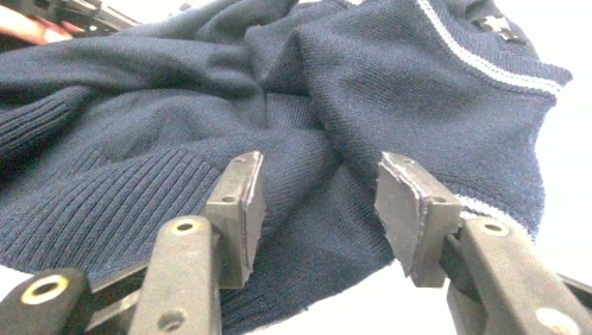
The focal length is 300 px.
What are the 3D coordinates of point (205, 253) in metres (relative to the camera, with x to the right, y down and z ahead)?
(-0.018, 0.017, 0.061)

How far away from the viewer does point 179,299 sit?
0.049 metres

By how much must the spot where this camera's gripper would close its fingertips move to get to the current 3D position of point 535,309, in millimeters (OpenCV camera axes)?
(29, 16, -65)

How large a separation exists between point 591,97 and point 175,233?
284 mm

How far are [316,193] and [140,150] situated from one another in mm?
101

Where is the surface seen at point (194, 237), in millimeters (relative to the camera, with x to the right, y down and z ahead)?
(-22, 15, 65)

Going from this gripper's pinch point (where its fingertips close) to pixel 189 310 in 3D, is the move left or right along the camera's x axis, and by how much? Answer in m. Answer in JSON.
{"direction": "left", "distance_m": 0.026}

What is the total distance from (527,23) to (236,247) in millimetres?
359

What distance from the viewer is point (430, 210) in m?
0.072

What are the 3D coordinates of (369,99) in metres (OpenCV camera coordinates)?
(0.039, -0.036, 0.161)

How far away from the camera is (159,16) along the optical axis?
1.154 feet

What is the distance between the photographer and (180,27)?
0.242m

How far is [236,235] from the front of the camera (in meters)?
0.073

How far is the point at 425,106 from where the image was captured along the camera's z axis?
0.528 ft

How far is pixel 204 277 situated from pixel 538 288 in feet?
0.189

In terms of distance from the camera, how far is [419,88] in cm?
16.2

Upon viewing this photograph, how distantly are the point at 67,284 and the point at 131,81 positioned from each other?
188 millimetres

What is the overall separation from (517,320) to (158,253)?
0.206 feet

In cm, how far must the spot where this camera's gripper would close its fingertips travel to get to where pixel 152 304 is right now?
7.3

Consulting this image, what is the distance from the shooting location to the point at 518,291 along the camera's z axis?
0.165 feet

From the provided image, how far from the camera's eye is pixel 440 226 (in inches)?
2.86
